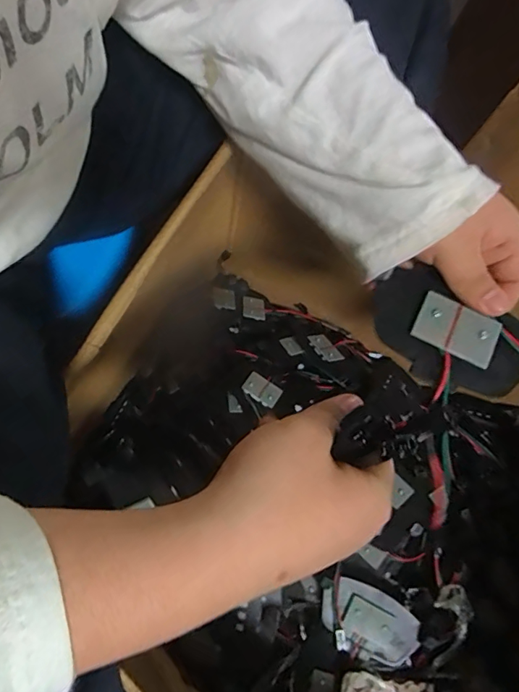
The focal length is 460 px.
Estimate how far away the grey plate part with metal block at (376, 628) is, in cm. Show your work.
Opposite edges: (324, 589), (414, 653)
Real size ≈ 11.3 cm
Size in pixels = sqrt((414 - 324)^2 + (653 - 589)^2) = 110 px
Distance = focal length * real size / size in pixels = 460 * 11.3 / 110 = 47.3 cm
